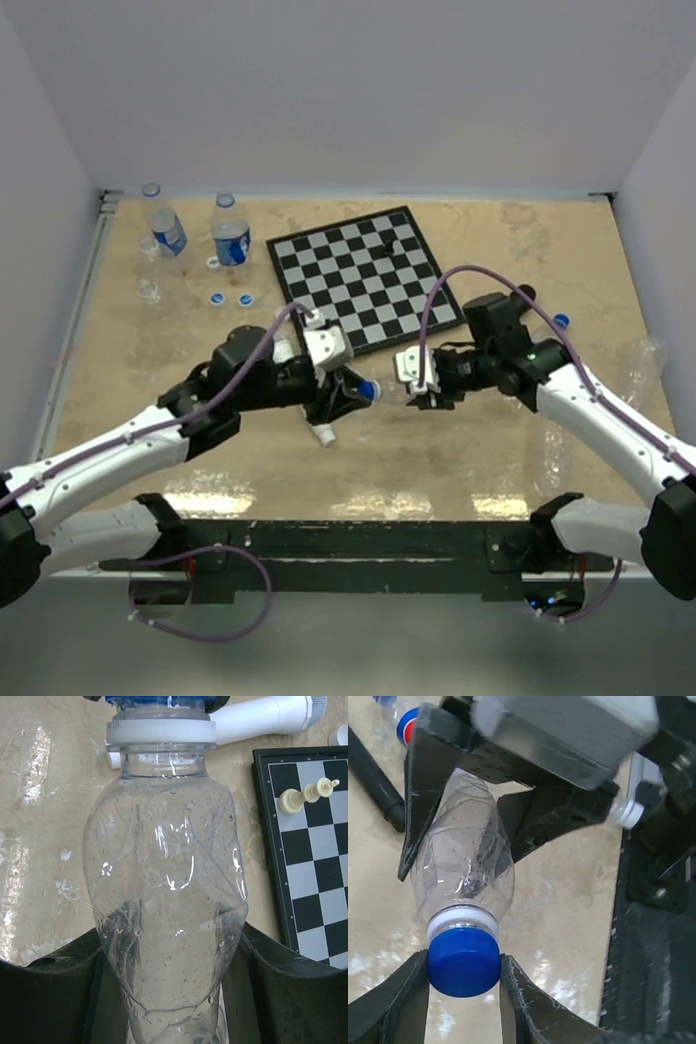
[request] The black microphone at (351, 758), relative to the gripper: left side or right side? Reply in plain English.
[reply] Measured against the claw, the black microphone at (351, 758) lies left.
[request] I need the approach-axis distance from the fingertips to the black microphone at (351, 758). (Unit: centimetres) Reply in plain English.
[reply] To be level with the black microphone at (351, 758), the gripper must still advance 31.9 cm.
